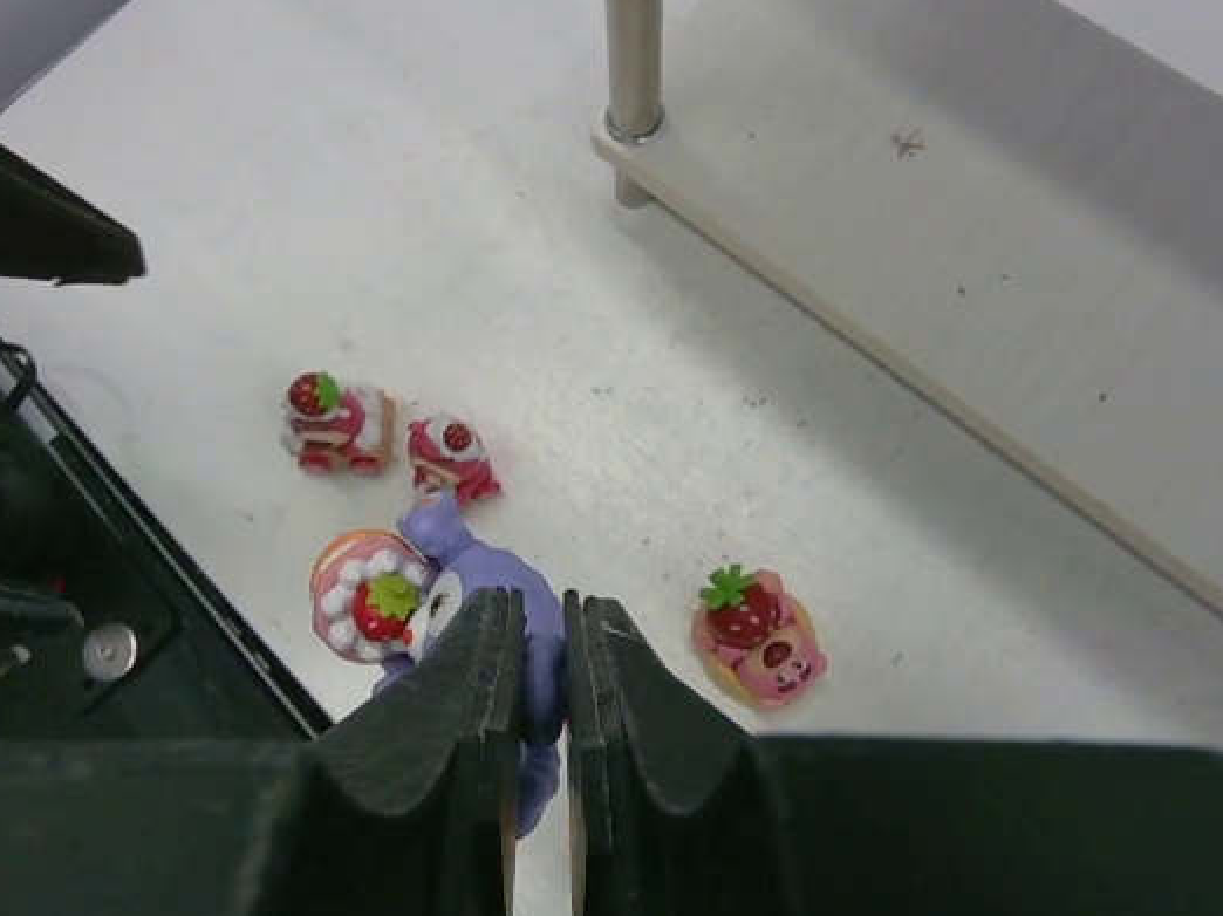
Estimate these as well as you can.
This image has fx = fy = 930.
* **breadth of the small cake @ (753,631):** 0.053 m
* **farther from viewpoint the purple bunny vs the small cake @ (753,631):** the small cake
